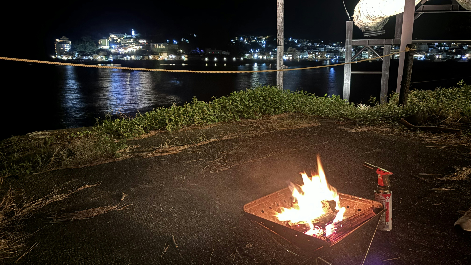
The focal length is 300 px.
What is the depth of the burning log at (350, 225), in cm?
212.3
